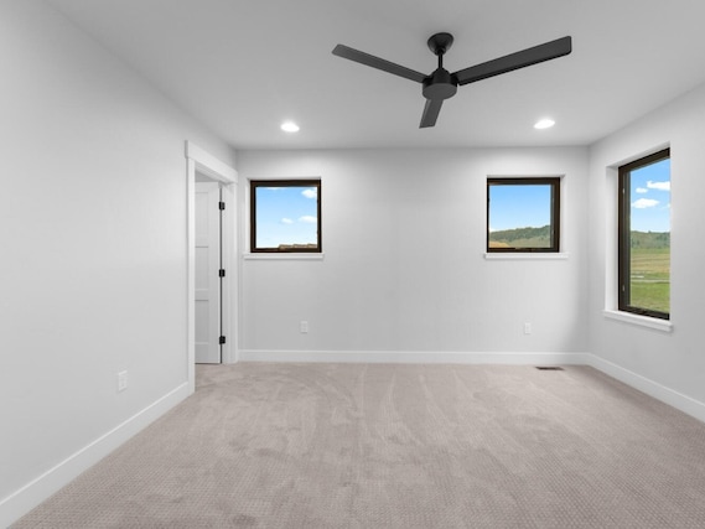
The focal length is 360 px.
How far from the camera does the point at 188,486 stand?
187cm

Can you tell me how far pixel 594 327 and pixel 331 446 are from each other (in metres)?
3.22

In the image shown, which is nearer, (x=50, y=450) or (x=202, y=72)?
(x=50, y=450)

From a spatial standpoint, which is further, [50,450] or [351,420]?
[351,420]

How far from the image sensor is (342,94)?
2771 mm

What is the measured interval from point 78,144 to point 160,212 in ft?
2.56

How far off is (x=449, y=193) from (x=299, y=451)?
3018mm

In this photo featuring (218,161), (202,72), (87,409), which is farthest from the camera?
(218,161)

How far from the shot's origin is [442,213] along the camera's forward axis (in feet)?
13.2

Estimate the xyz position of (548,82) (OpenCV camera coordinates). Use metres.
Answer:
(1.40, -1.30, 2.51)

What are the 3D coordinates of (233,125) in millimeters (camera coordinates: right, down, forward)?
(-1114, -1306, 3437)

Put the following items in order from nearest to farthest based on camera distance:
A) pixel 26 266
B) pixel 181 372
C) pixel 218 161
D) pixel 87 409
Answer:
1. pixel 26 266
2. pixel 87 409
3. pixel 181 372
4. pixel 218 161

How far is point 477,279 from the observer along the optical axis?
400 cm

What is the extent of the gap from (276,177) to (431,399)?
2.89 metres

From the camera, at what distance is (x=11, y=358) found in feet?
5.49

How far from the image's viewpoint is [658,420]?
2501 mm

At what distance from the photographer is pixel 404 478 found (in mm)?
1876

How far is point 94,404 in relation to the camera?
84.3 inches

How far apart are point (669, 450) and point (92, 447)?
3.40 metres

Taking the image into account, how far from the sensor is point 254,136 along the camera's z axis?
3.74m

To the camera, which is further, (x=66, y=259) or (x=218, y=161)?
(x=218, y=161)

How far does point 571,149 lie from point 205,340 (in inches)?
182

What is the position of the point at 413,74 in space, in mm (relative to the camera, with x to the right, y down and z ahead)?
(352, -1089, 2056)
